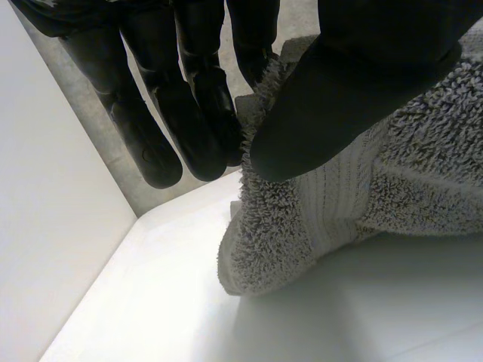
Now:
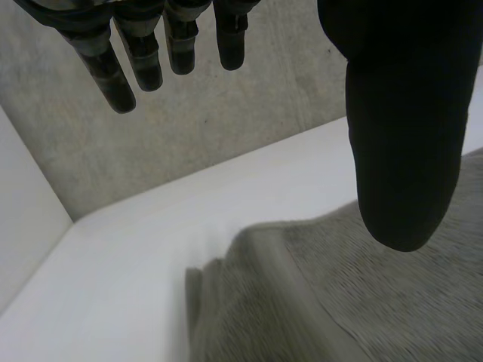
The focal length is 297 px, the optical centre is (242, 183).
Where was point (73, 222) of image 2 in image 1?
[137, 217]
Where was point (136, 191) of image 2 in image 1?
[193, 186]
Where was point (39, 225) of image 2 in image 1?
[109, 218]
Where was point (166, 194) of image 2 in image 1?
[223, 185]
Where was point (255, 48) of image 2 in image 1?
[304, 34]
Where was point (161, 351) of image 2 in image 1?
[240, 316]
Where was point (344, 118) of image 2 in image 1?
hidden
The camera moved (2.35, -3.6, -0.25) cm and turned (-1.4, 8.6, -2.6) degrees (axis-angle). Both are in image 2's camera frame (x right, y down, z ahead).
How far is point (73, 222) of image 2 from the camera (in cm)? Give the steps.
Match in image 1: (137, 217)
Lens distortion: small
Without the rotation = (137, 217) rotated by (1.4, -8.6, 2.6) degrees = (83, 206)
Parallax in y = 206 - 222 = -16 px
Pixels from centre = 206 - 183 = 23 px
Depth = (focal length · move down - pixels from centre · move ahead) / parallax = (297 · (-3.6) - 23 · (-0.25)) / (-16) = (-1069.2 - (-5.75)) / (-16) = -1063.45 / (-16) = 66.5 cm
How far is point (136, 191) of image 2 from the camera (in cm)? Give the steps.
Match in image 1: (193, 186)
Lens distortion: small
Without the rotation = (193, 186) rotated by (1.4, -8.6, 2.6) degrees = (146, 175)
Parallax in y = 175 - 191 = -16 px
Pixels from centre = 175 - 183 = -8 px
Depth = (focal length · move down - pixels from centre · move ahead) / parallax = (297 · (-3.6) - (-8) · (-0.25)) / (-16) = (-1069.2 - 2) / (-16) = -1071.2 / (-16) = 67.0 cm
